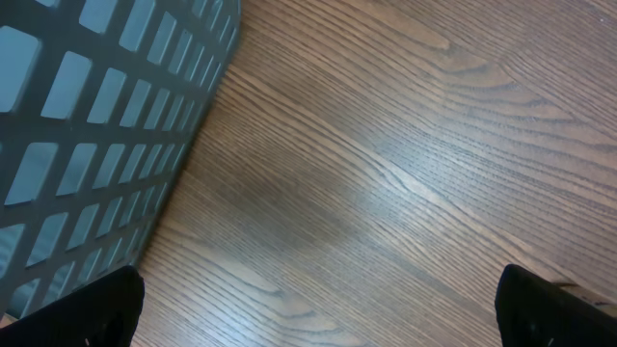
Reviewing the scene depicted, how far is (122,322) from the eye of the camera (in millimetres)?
85

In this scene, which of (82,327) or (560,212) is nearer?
(82,327)

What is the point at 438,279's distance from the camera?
296 mm

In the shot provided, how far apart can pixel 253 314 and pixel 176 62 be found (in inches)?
9.59

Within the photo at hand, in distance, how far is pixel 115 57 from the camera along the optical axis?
5.17 inches

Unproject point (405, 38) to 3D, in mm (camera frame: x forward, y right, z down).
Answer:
(287, 88, -126)

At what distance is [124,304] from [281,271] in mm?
231

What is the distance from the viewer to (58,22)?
0.327 ft

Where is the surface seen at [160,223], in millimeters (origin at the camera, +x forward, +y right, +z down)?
(313, -149, 49)

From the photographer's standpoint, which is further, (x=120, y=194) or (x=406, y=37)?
(x=406, y=37)

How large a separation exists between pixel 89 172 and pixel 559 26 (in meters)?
0.38

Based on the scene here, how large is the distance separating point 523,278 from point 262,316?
275 millimetres

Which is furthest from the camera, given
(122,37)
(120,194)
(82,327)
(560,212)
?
(560,212)

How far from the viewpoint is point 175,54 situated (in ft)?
0.59

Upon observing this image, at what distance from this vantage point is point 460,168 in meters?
0.29

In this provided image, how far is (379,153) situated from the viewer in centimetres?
29.4

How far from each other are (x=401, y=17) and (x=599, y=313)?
0.28m

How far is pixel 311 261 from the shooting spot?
304 mm

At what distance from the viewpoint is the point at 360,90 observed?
0.29 m

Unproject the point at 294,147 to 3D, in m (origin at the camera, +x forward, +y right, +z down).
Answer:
(0.300, -0.014, -0.025)

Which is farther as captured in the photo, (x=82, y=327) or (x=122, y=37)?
(x=122, y=37)

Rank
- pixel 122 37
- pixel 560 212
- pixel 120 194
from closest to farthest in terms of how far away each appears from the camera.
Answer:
pixel 122 37 → pixel 120 194 → pixel 560 212

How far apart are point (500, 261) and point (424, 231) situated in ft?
0.25
